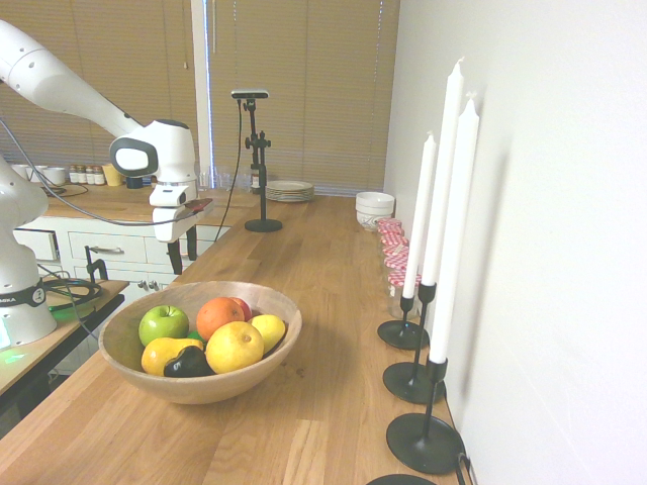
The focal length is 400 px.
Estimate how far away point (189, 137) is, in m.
0.875
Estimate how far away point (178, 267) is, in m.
0.936
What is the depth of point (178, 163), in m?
0.866
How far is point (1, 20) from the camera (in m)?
0.788
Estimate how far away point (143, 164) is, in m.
0.850
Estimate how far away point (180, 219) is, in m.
0.904
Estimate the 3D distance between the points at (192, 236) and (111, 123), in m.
0.324
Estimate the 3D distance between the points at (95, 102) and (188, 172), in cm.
27.1
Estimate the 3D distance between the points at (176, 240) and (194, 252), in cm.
11.8
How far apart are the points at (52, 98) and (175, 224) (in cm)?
35.6
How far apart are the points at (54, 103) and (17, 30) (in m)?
0.145
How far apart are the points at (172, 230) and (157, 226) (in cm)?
3.2
